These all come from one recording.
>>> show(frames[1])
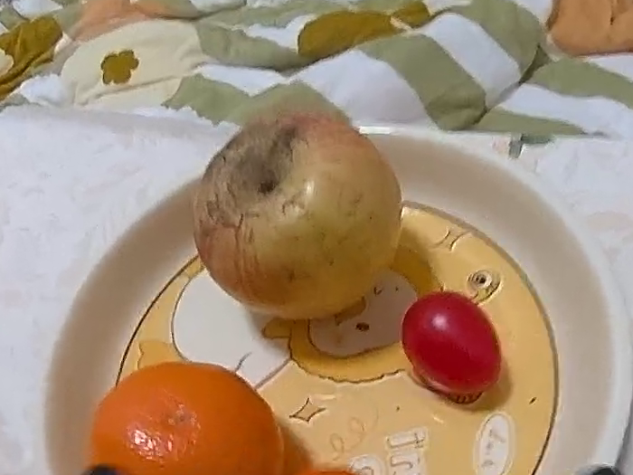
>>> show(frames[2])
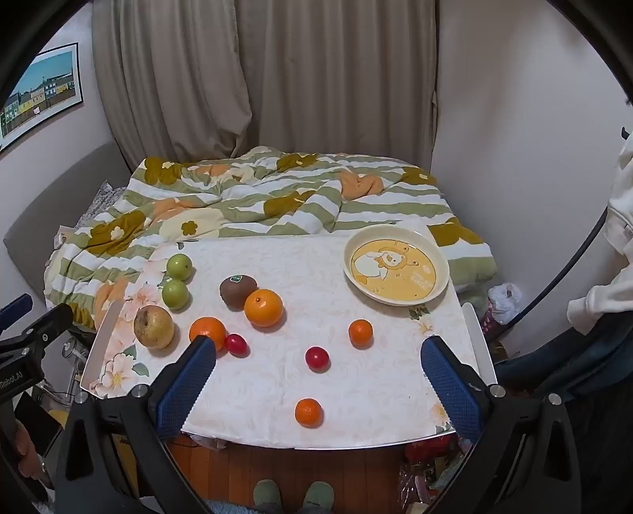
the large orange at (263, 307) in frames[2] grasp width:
2.3 in
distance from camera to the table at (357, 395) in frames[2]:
11.3 in
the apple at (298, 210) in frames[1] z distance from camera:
6.3 in
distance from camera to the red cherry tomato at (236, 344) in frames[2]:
12.7 in
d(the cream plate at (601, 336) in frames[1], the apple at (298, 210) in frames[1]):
3.8 in
